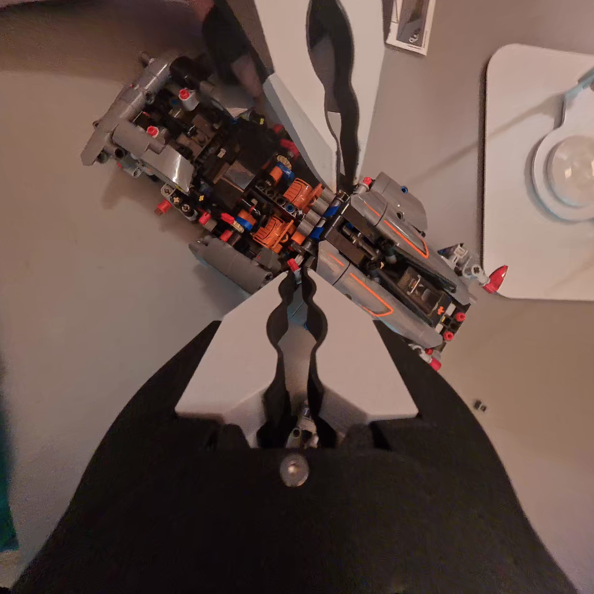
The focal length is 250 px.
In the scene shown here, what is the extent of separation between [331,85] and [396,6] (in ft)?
0.522

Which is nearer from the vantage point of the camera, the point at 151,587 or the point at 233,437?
the point at 151,587

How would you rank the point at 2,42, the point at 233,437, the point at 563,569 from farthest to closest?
the point at 563,569
the point at 2,42
the point at 233,437

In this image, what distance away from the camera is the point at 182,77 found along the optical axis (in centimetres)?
15.0

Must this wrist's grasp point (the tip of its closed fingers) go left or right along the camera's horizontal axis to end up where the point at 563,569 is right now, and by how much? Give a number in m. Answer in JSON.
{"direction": "right", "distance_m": 0.239}

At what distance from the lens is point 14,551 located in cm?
18.1

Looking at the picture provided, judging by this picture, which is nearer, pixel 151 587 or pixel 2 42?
pixel 151 587

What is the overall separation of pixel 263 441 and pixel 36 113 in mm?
298

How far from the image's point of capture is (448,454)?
56mm

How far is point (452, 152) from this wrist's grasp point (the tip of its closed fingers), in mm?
189

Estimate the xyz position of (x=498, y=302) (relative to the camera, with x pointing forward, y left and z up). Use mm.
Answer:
(222, -180, -5)

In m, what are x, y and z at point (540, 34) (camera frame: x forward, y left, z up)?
(0.230, -0.225, 0.242)

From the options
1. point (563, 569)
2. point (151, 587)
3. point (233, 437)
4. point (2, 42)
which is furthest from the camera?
point (563, 569)

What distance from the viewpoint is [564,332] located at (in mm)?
228

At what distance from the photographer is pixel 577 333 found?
0.754ft

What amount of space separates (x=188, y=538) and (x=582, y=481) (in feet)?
1.179

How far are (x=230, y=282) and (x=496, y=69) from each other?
299 millimetres

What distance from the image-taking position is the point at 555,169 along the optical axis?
0.709 ft

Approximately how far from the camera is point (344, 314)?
98mm

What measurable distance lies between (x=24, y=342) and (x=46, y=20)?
237mm

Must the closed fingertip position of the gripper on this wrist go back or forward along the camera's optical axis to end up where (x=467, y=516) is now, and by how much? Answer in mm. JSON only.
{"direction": "back", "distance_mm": 109}

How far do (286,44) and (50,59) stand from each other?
20.4cm

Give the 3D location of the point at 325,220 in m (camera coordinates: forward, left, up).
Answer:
(0.151, -0.018, 0.047)

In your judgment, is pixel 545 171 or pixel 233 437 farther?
pixel 545 171

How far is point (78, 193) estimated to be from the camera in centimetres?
18.5

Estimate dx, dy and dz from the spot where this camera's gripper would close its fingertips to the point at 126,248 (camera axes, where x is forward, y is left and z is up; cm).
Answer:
(3.6, 13.0, 2.2)

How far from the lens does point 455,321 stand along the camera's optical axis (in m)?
0.169
